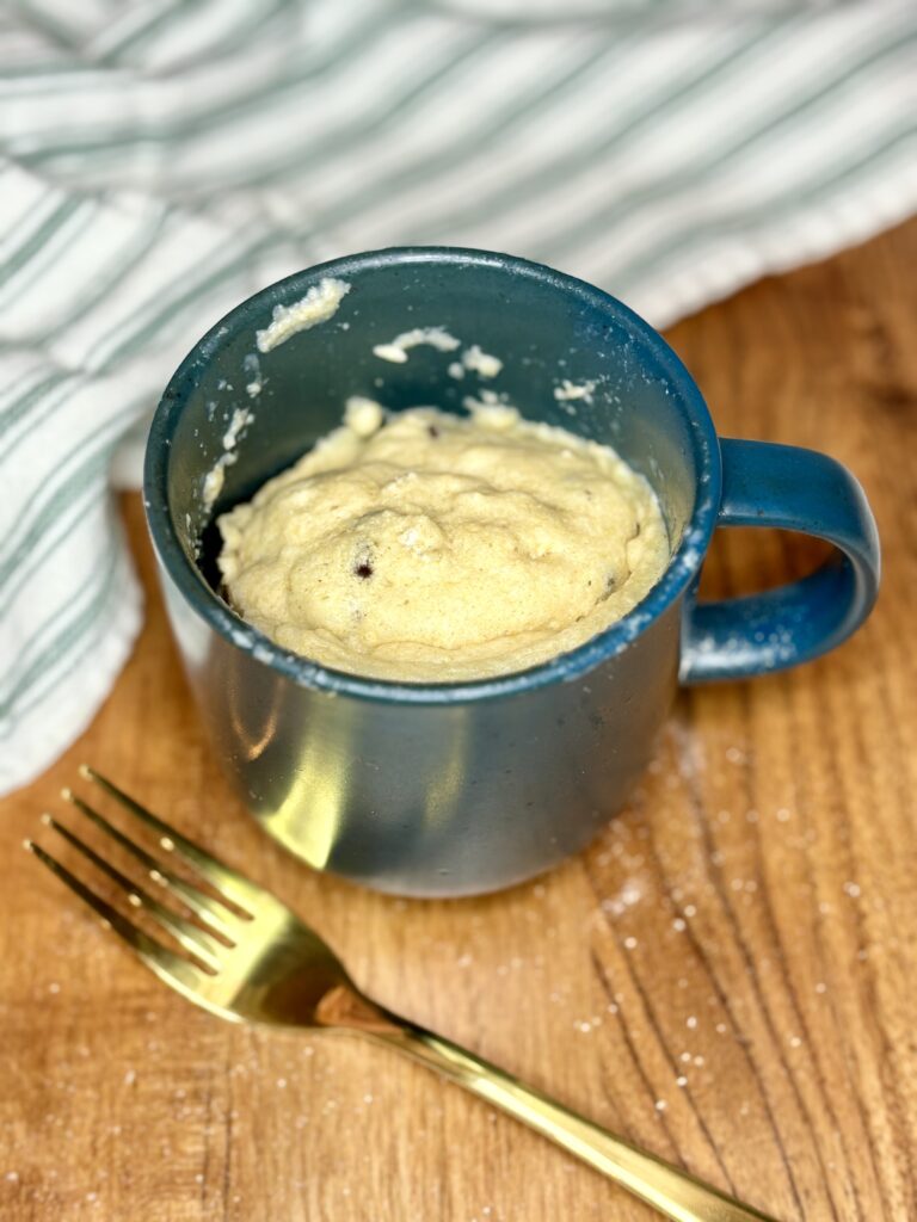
Which one's further back, the mug handle at (x=802, y=602) or the mug rim at (x=426, y=691)? Tell me briefly.
Farther: the mug handle

Guess how far the blue mug at (x=493, y=730) is from the lens. Tell me briefly.
Depth: 371 mm.

From the camera, how far is the spot at (x=696, y=1007)? Tell me briefly.
416 mm from the camera.

Can you estimate how far the blue mug at (x=493, y=730) is from the mug handle at (x=802, y=602)? Tell me briefly.
I'd say 82 mm.

please estimate depth for the spot at (x=234, y=834)
Tell me briefly.
Maybe 439 mm.

How far does the camera sit from the spot at (x=514, y=370)? Tell me briefly.
432 mm.

I want to know how far the spot at (x=613, y=936) is from the camera. Tell me briefly.
Looks like 426 mm.

